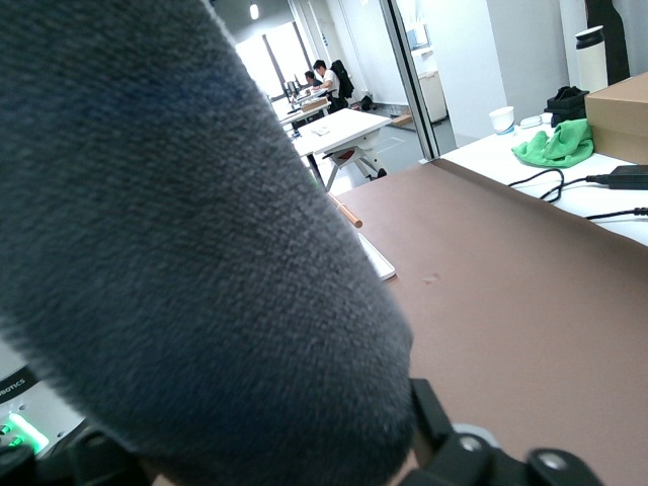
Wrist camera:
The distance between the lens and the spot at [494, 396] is 429 mm.
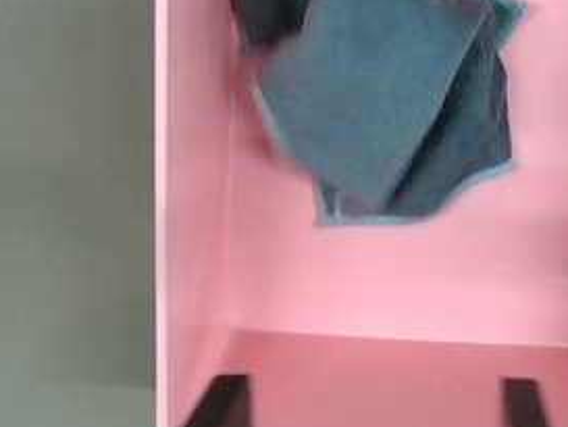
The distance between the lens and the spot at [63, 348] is 478 mm.
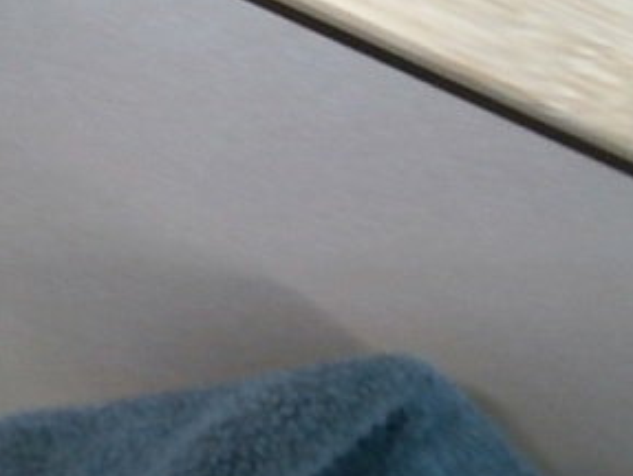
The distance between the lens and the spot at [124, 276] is 187 mm.
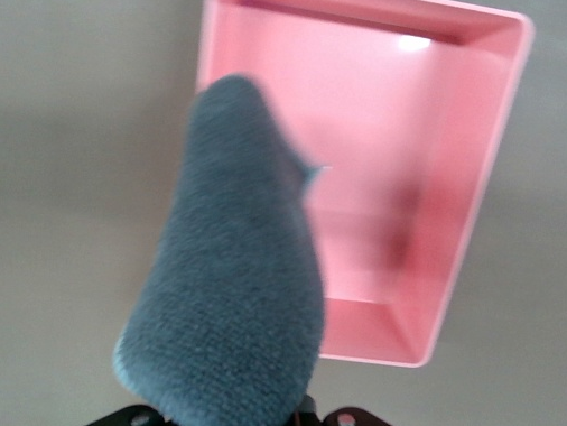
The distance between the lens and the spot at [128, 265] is 494 mm.
